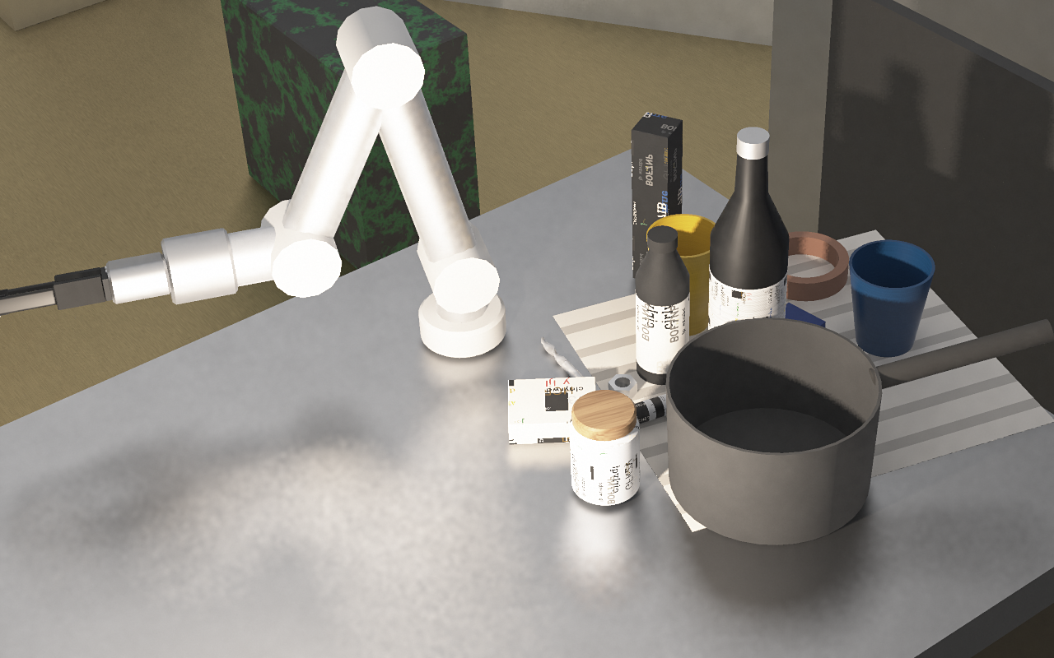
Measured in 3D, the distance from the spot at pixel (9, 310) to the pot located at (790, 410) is seventy-seven centimetres.
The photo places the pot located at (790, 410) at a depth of one hundred eighty-six centimetres.
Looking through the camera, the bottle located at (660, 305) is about one hundred eighty-four centimetres away.
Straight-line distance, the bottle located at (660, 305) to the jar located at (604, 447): nineteen centimetres.
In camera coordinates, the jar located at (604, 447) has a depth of one hundred seventy-two centimetres.
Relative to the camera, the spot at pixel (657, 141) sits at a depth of one hundred ninety-three centimetres.
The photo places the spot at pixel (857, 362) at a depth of one hundred seventy-six centimetres.
